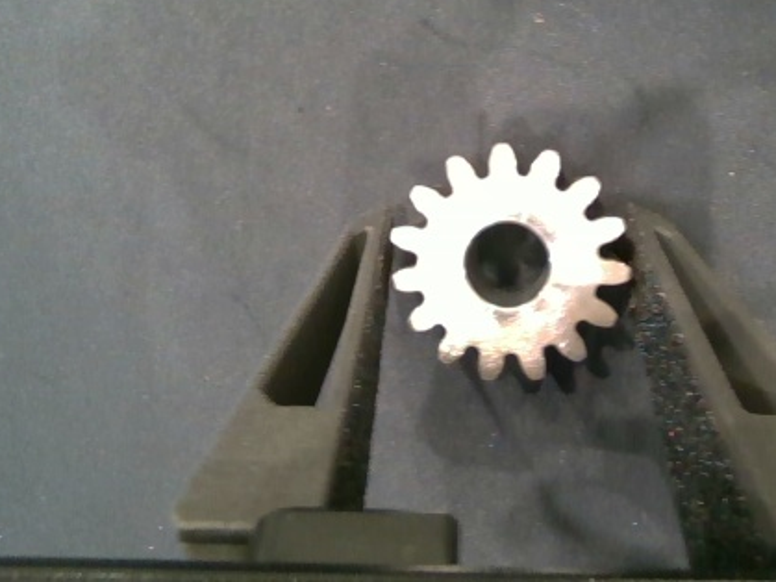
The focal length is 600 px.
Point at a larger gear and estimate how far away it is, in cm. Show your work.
Position in the image: (504, 208)
Edges: (511, 147), (511, 354)
Apparent span = 354 - 147 = 207 px
Physical span ≈ 3.9 cm
Depth = focal length × physical span / apparent span = 600 × 3.9 / 207 = 11.3 cm
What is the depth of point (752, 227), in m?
0.123
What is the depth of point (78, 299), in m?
0.145
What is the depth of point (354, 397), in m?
0.080
